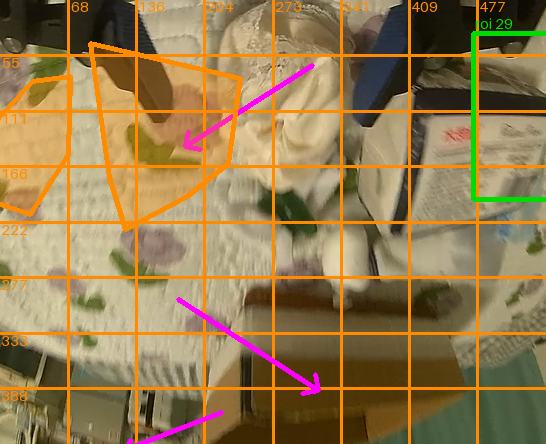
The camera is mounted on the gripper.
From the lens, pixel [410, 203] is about 126 millimetres away.
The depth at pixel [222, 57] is 104 millimetres.
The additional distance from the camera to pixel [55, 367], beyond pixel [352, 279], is 1226 millimetres.
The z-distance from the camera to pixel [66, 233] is 194 millimetres.
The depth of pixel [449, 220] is 140 millimetres.
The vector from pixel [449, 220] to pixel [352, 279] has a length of 86 millimetres.
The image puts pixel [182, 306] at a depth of 257 millimetres.
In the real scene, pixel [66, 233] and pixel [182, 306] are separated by 121 millimetres, point to point.
